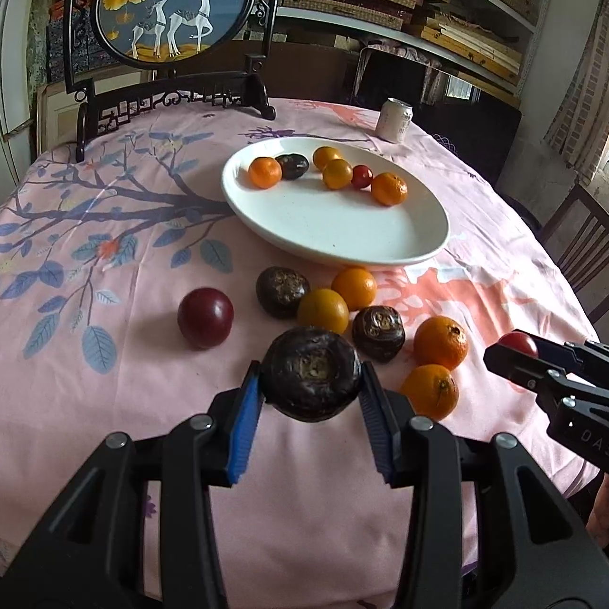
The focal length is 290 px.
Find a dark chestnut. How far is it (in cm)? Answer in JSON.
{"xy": [279, 288], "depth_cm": 20.8}
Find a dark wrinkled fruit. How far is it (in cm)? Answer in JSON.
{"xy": [311, 370], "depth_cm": 11.0}
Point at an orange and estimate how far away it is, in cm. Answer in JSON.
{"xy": [440, 342], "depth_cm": 19.1}
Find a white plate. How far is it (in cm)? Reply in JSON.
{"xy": [327, 226], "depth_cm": 29.0}
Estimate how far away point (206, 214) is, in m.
0.28
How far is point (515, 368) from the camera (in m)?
0.13
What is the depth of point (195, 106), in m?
0.51
